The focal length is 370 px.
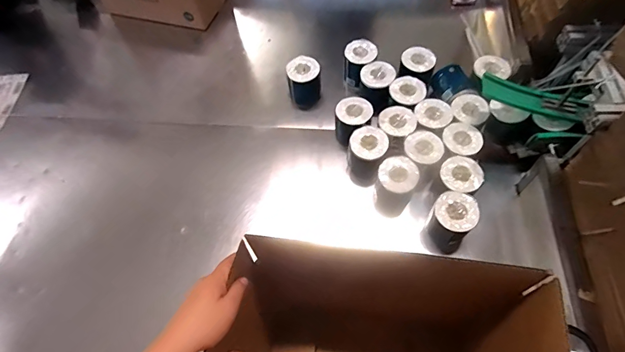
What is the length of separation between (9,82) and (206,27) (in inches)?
24.95

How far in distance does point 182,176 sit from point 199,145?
0.102 m

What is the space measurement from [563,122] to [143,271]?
1064mm

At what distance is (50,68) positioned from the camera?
131.3 centimetres

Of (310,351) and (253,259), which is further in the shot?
(310,351)

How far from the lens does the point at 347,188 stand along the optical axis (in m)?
1.020

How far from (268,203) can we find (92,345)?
1.682 ft

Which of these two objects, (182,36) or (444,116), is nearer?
(444,116)

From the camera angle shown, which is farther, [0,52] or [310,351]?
[0,52]

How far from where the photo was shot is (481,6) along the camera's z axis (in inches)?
50.19

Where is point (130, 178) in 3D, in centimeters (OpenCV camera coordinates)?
(-50.4, 0.6, 103.2)

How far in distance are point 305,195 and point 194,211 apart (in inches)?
11.70

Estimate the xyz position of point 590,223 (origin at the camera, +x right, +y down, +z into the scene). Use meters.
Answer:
(0.514, 0.088, 0.689)

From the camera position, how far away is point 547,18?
85.4 centimetres

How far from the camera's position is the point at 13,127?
110.7cm

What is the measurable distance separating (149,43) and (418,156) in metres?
1.025

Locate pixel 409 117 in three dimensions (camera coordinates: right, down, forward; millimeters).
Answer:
(242, -147, 929)

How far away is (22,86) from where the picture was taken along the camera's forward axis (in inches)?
46.24

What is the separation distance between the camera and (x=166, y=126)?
3.613 feet

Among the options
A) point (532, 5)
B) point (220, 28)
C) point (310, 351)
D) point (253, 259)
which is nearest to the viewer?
point (253, 259)

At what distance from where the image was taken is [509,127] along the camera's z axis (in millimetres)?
963

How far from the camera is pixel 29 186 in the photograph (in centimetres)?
103.0

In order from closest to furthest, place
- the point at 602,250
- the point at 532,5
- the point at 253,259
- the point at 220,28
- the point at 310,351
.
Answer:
the point at 253,259
the point at 602,250
the point at 310,351
the point at 532,5
the point at 220,28
